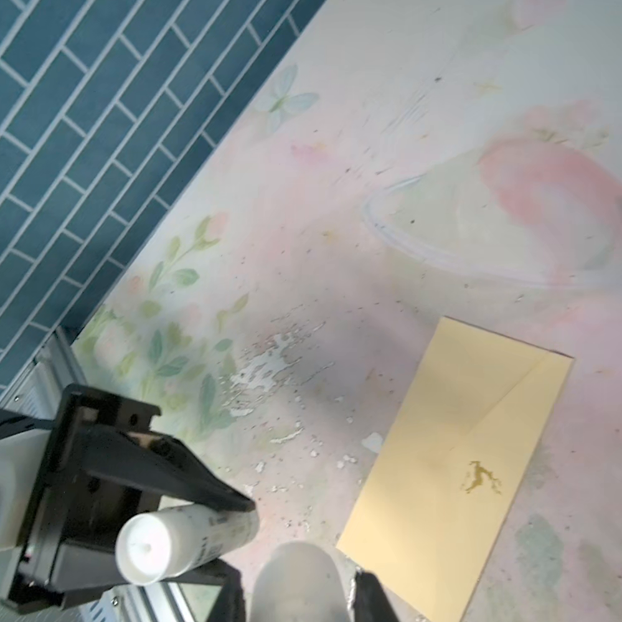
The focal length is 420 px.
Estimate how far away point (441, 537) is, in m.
0.342
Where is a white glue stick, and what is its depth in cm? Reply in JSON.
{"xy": [170, 539], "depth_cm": 15.8}
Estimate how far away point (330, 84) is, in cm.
57.7
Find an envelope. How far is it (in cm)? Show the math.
Pixel: (441, 487)
Endpoints: (394, 592), (505, 336)
Apparent size = √((505 − 394)² + (592 − 336)²) = 279 px
Actual size ≈ 22.2 cm
Distance = focal length × actual size / apparent size = 420 × 22.2 / 279 = 33.4 cm
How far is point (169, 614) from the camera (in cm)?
44.7
